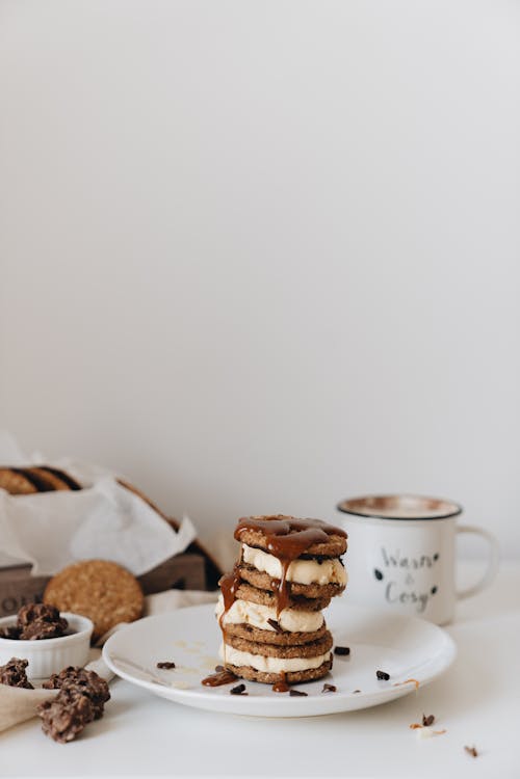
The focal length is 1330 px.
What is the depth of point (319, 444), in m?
1.149
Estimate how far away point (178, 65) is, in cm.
112.6
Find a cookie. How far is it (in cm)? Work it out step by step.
Location: (291, 536)
Opposite edges: (235, 530), (345, 542)
Apparent size = sqrt((345 - 235)**2 + (542 - 530)**2) = 111 px
Real size ~ 6.5 cm
Depth = focal length * real size / apparent size = 1330 * 6.5 / 111 = 77.9 cm
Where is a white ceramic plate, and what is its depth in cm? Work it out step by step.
Location: (346, 673)
Opposite edges: (106, 661), (452, 657)
Apparent size = sqrt((452 - 106)**2 + (661 - 657)**2) = 346 px
Real size ~ 21.3 cm
Depth = focal length * real size / apparent size = 1330 * 21.3 / 346 = 81.9 cm
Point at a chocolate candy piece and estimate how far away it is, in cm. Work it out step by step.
Location: (81, 687)
Opposite edges: (54, 673), (109, 699)
Apparent size = sqrt((109 - 54)**2 + (699 - 673)**2) = 61 px
Real size ~ 3.4 cm
Depth = focal length * real size / apparent size = 1330 * 3.4 / 61 = 74.1 cm
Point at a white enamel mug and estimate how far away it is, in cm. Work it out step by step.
Location: (408, 555)
Opposite edges: (341, 524), (483, 588)
Apparent size = sqrt((483 - 341)**2 + (588 - 524)**2) = 156 px
Real size ~ 10.8 cm
Depth = focal length * real size / apparent size = 1330 * 10.8 / 156 = 92.1 cm
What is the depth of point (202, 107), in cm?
112.9
